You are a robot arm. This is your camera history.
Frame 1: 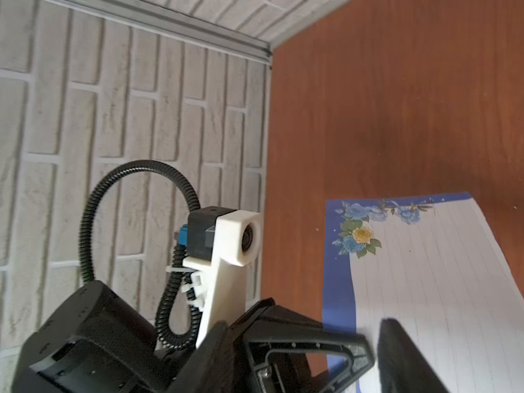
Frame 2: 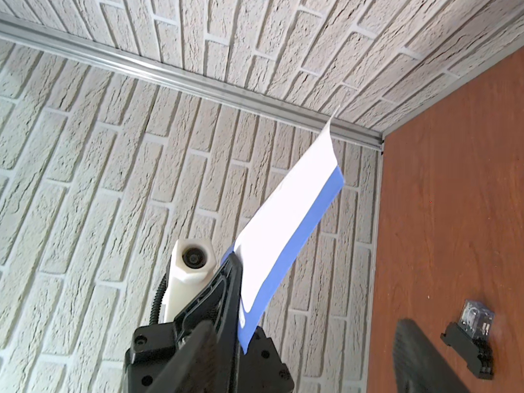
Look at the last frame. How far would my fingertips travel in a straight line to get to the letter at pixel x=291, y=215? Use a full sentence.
The gap between the jaw tips and the letter at pixel x=291, y=215 is about 70 millimetres.
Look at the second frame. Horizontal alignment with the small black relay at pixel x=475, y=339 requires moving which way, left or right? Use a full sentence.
In the photo, the small black relay at pixel x=475, y=339 is found to the right of the gripper.
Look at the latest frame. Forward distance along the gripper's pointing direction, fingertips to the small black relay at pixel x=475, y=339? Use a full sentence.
Looking down the gripper's axis, the fingertips are behind the small black relay at pixel x=475, y=339 by 192 millimetres.
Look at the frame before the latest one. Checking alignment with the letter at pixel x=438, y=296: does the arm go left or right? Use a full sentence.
For alignment with the letter at pixel x=438, y=296, the direction of travel is right.
